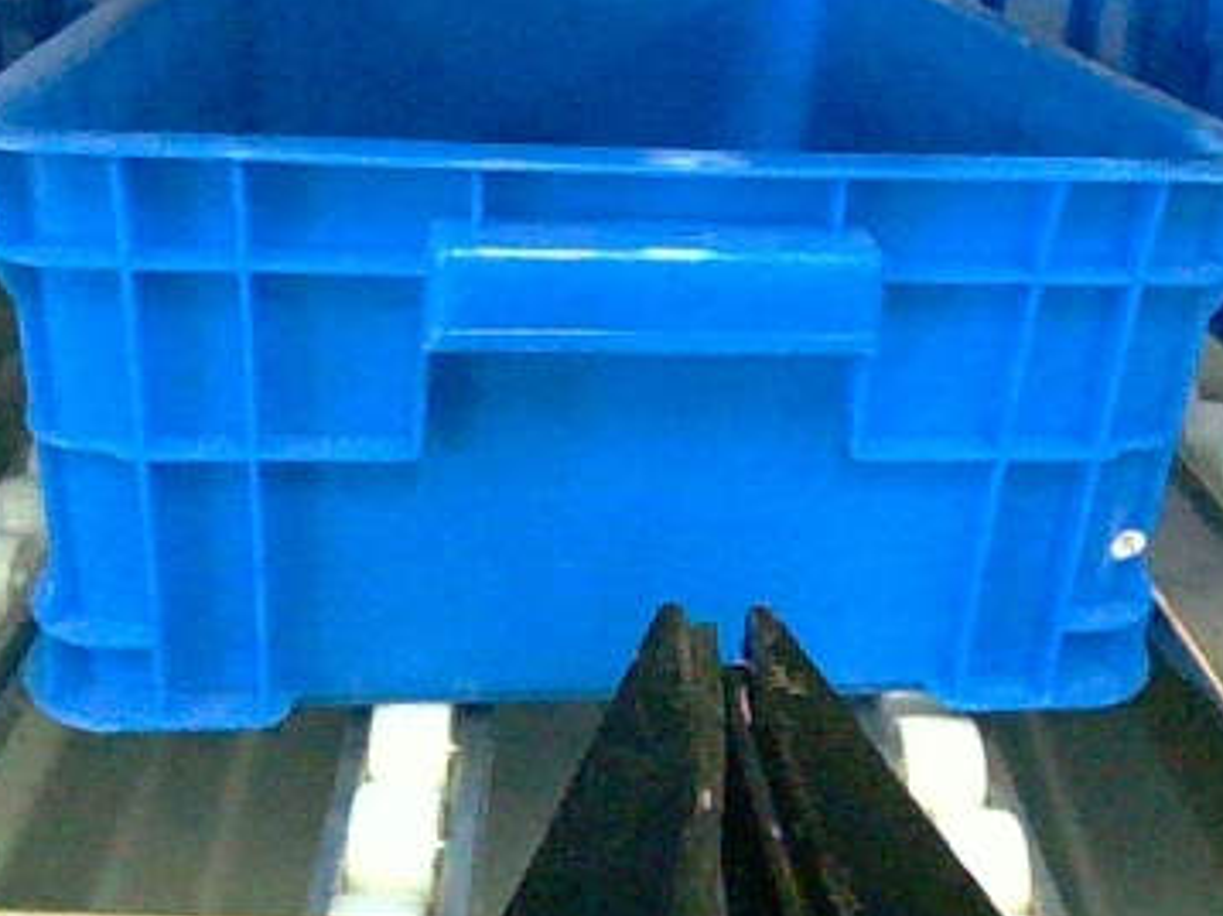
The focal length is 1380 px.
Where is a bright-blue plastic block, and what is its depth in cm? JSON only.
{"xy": [486, 309], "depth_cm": 30.4}
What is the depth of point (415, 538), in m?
0.347
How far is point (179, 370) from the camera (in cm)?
31.9
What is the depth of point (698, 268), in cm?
30.5
